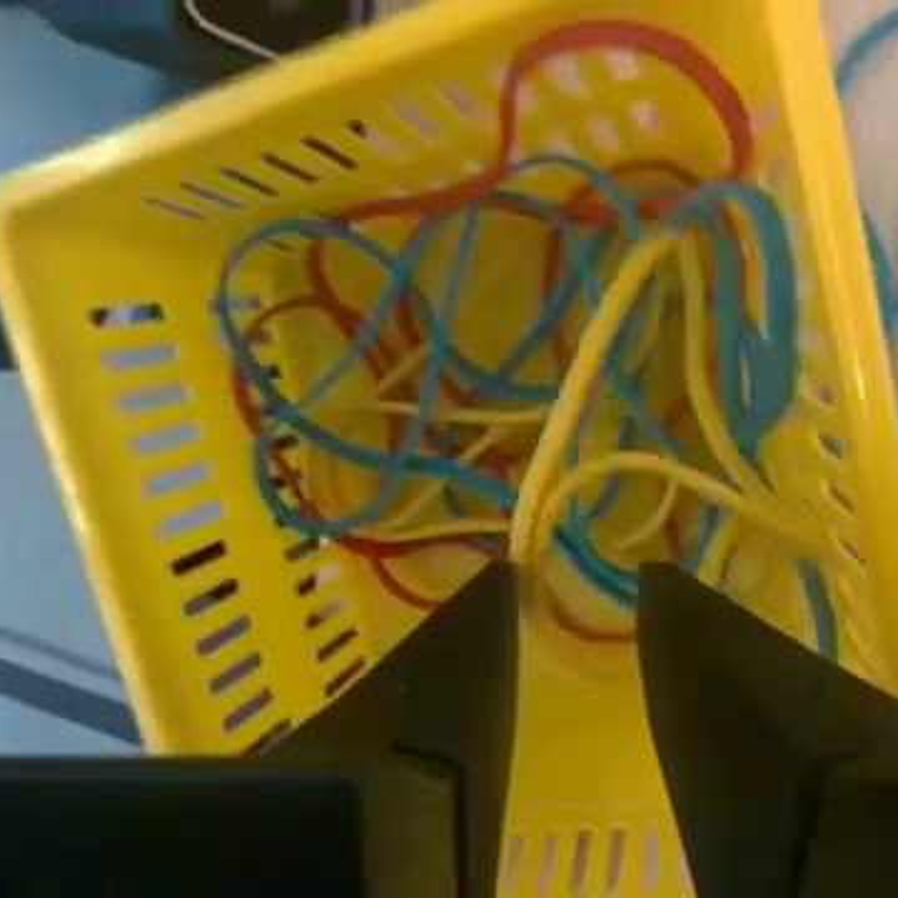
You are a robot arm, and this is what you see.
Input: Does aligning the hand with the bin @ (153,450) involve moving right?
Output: Nope.
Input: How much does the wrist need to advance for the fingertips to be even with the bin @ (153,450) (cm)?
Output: 2.7 centimeters.
